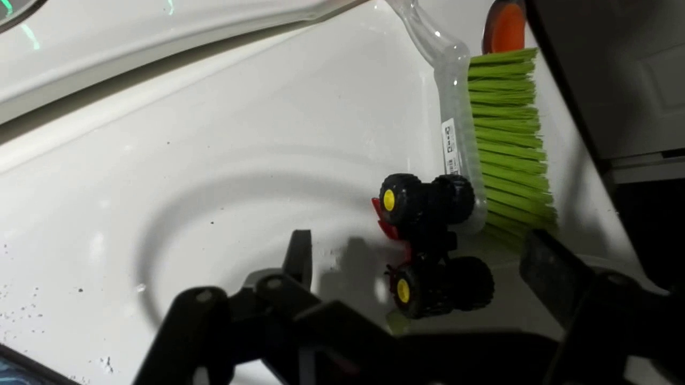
Depth to the green-bristled brush at [510, 144], please. [centimetres]
25.6 cm
Estimate depth: the toy car at [431, 240]. [centimetres]
23.0 cm
Does the spot at pixel [376, 228] fall at a range of less than 20 cm from the camera?
no
At what distance from the camera does the spot at pixel [241, 184] appear in centimetres?
21.9 cm
distance from camera to the spot at pixel [370, 307] in centimetres?
24.7 cm
How far do you reckon the toy car at [431, 240] is from the green-bristled brush at [510, 144] in centimetres?
8.7 cm
Estimate the camera's range to the spot at pixel [264, 153]. [centimetres]
22.6 cm
Which is farther from the spot the photo was taken from, the spot at pixel [322, 271] or the spot at pixel [81, 228]?
the spot at pixel [322, 271]
